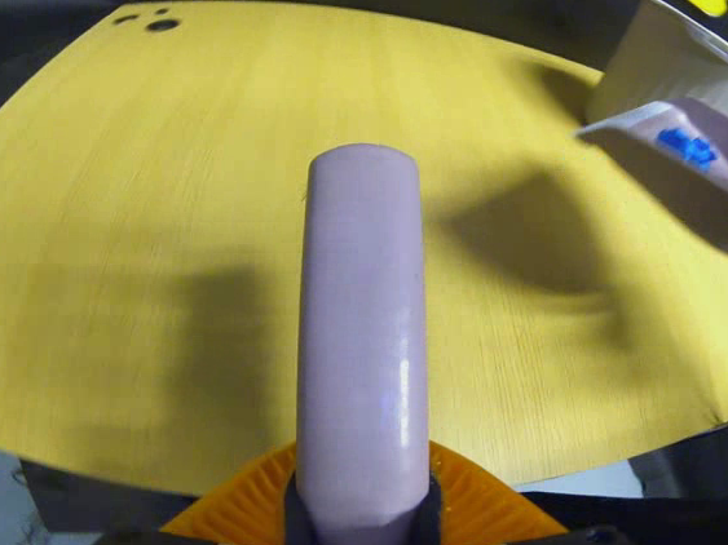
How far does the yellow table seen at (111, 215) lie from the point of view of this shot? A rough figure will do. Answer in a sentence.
The depth of the yellow table seen at (111, 215) is 275 mm.
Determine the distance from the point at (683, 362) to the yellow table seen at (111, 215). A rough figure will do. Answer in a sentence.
Between the point at (683, 362) and the yellow table seen at (111, 215), the distance is 525 mm.
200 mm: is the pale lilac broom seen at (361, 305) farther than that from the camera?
no
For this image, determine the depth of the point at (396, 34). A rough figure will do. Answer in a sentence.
Seen from the camera, the point at (396, 34) lies at a depth of 512 mm.
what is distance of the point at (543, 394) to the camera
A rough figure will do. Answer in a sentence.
The point at (543, 394) sits 266 mm from the camera.
